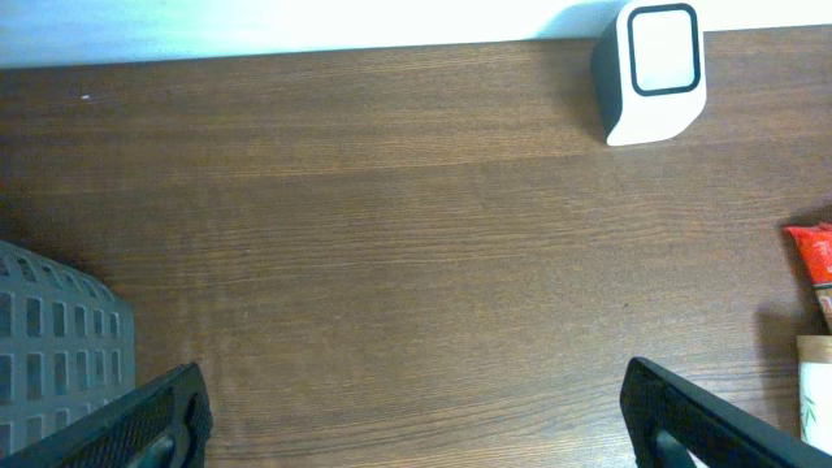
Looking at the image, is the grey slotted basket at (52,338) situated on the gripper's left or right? Left.
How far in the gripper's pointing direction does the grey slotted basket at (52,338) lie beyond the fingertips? 154 millimetres.
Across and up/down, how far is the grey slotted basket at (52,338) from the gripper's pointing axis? Left by 250 millimetres, then down by 117 millimetres.
